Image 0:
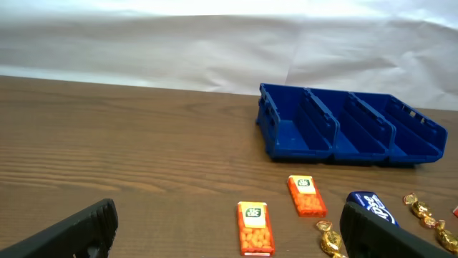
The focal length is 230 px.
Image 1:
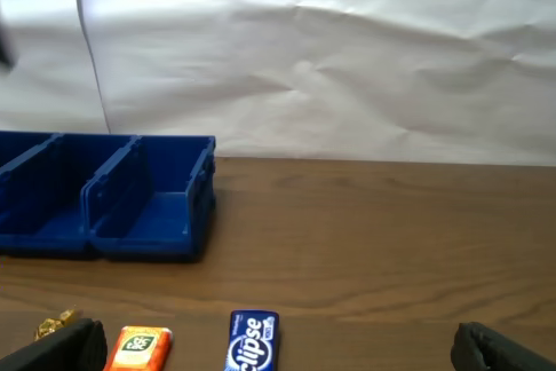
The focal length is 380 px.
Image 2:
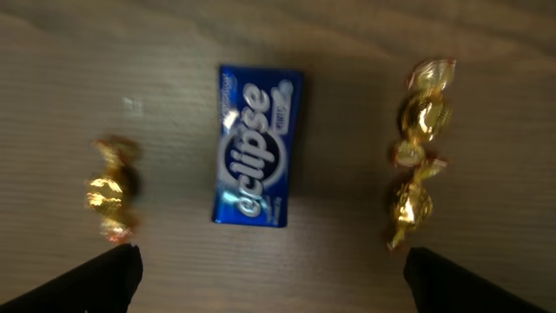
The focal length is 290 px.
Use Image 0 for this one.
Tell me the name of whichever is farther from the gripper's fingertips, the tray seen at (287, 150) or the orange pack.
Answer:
tray
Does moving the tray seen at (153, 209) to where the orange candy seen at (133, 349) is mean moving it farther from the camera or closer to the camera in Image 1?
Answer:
closer
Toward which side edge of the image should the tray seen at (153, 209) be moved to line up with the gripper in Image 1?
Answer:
right
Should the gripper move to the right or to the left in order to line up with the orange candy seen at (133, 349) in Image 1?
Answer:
left
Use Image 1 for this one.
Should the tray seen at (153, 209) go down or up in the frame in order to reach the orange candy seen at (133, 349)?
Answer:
down
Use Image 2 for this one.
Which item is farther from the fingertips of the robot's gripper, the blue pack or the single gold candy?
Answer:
single gold candy
